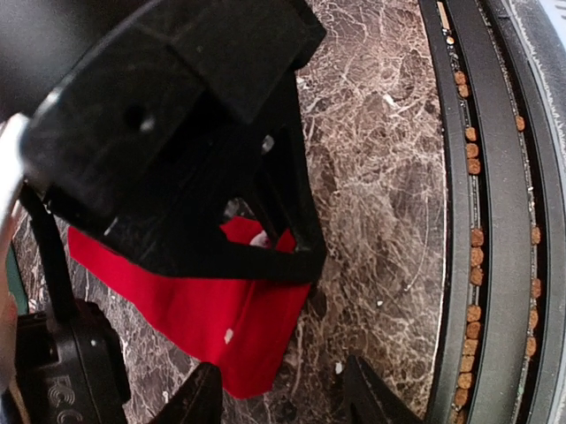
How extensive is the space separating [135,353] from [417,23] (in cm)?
27.3

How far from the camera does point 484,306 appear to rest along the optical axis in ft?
0.339

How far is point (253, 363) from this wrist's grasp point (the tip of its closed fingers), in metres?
0.028

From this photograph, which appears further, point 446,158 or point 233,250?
point 446,158

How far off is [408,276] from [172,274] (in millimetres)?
99

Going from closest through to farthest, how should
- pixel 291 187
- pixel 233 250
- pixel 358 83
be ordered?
pixel 233 250
pixel 291 187
pixel 358 83

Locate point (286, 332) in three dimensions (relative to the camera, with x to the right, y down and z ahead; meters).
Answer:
(0.005, 0.051, 0.124)

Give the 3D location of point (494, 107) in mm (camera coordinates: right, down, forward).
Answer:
(110, -53, 118)

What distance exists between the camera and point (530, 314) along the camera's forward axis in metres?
0.091

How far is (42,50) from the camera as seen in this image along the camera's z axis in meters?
0.034

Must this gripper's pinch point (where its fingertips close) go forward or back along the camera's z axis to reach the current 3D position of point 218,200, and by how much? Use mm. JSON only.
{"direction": "back", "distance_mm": 25}

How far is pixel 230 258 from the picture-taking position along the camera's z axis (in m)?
0.073

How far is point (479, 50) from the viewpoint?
0.128 meters

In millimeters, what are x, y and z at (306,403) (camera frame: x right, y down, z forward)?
(14, 87, 120)

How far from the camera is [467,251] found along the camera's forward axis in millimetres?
111

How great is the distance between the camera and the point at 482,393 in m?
0.090

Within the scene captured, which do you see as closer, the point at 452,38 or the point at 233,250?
the point at 233,250

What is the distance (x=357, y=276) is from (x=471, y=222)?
5.7 cm

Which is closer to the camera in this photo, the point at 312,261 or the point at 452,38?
the point at 312,261

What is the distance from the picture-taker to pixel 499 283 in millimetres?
101

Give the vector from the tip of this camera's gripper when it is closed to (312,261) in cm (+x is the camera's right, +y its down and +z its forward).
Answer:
(1.2, -3.3, 2.3)

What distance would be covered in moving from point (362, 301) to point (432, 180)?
6.3 cm

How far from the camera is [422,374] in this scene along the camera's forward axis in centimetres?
10.4

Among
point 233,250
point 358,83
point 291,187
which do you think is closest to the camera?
point 233,250

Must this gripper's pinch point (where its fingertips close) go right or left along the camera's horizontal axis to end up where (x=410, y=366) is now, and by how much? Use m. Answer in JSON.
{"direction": "right", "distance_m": 0.054}

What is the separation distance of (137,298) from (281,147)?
138mm

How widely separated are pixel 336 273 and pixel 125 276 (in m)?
0.134
